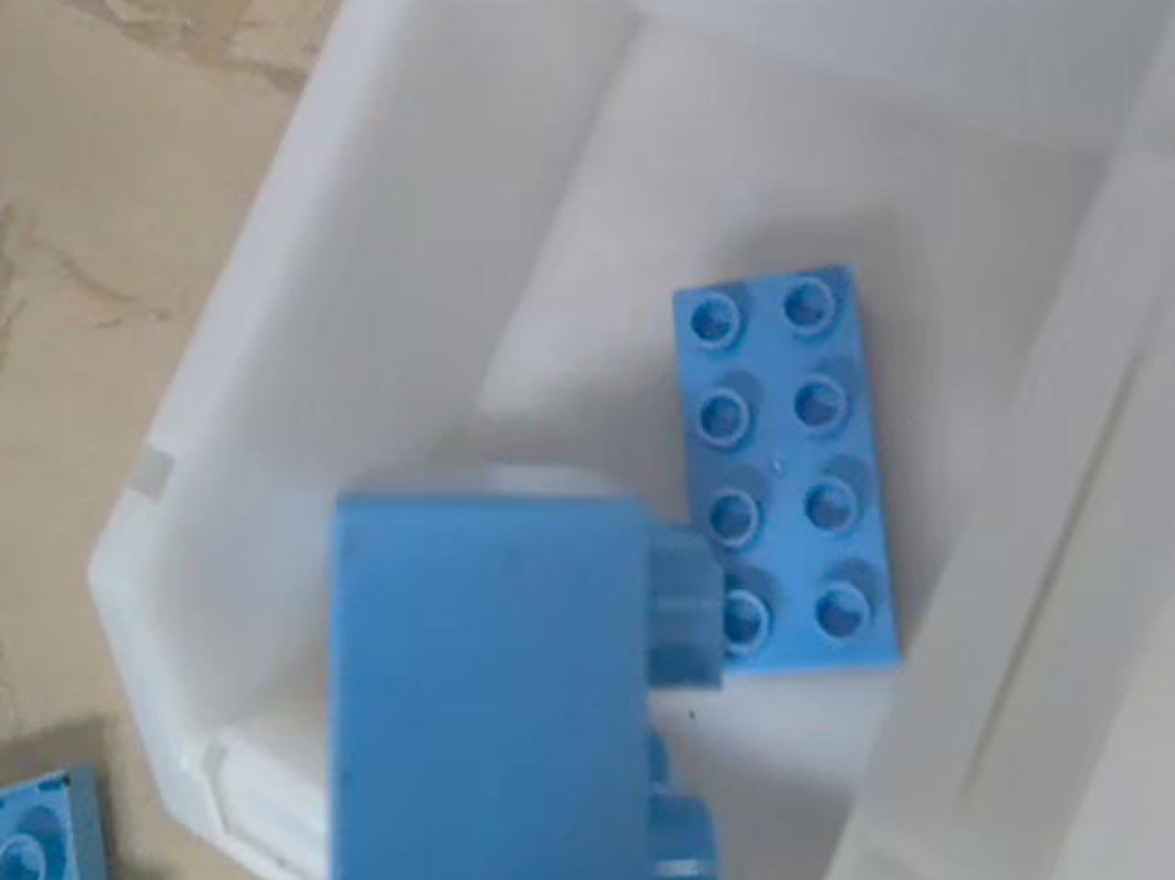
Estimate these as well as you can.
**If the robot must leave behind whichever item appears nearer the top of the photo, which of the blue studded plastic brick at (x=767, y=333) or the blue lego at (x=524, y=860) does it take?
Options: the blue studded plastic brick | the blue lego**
the blue lego

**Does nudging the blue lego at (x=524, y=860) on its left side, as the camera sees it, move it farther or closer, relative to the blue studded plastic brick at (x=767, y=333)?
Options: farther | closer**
closer

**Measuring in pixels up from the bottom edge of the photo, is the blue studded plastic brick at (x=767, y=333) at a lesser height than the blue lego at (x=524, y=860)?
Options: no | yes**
no

